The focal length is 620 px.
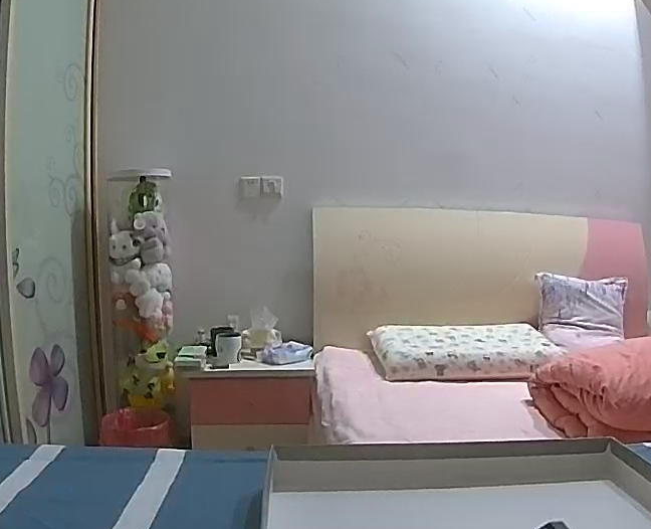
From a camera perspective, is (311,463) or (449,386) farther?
(449,386)

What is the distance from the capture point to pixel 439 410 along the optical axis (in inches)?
66.78

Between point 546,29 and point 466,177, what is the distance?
32.07 inches

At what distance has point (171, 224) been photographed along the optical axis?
2.43 meters

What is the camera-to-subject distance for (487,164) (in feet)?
8.28

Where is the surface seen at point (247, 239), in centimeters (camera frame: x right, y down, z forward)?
(-30.9, -10.1, 246.2)

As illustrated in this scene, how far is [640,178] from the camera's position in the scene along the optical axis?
2.58 m

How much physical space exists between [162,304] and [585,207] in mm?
1827

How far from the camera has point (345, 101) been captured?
247.3 cm

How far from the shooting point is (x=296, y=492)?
1.594 ft

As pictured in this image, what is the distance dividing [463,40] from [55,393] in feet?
6.99

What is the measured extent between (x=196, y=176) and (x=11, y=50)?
1.01 metres

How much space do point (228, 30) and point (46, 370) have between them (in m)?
1.52

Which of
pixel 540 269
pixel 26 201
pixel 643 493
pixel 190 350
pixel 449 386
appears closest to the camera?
pixel 643 493

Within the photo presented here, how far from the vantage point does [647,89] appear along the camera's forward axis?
8.430 ft

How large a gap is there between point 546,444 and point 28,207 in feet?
5.57

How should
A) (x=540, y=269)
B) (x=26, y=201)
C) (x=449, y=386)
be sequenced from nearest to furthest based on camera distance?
(x=26, y=201), (x=449, y=386), (x=540, y=269)

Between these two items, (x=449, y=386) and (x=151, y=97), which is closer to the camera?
(x=449, y=386)

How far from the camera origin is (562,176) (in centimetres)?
254.8

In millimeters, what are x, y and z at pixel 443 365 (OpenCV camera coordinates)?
(396, 328, 2017)

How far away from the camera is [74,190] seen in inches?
86.86

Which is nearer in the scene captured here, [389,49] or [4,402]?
[4,402]

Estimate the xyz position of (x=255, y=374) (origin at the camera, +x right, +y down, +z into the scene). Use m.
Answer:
(-0.243, 0.382, 2.125)
